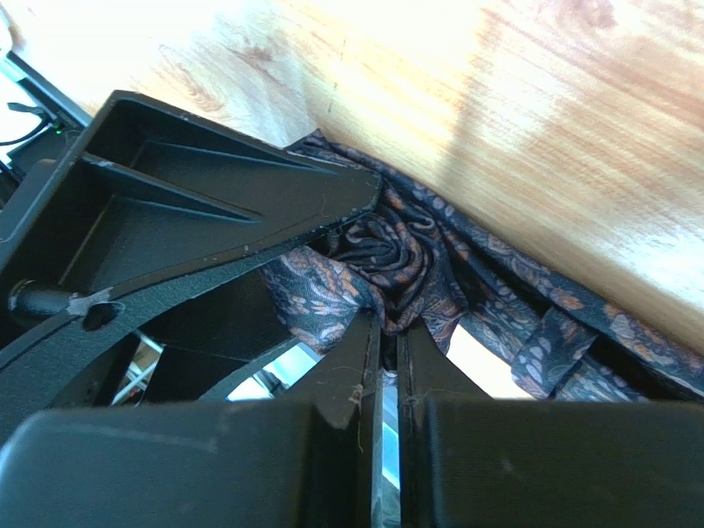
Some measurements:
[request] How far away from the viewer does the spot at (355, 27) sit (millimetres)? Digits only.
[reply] 112
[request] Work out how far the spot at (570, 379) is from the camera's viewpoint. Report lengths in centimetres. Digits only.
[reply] 11.9
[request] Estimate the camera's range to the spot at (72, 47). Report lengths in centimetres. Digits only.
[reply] 31.9
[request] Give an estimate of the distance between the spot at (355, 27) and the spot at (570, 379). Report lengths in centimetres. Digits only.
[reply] 10.1
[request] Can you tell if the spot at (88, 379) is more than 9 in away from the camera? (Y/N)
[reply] N.
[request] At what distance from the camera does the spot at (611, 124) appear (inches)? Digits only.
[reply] 3.2
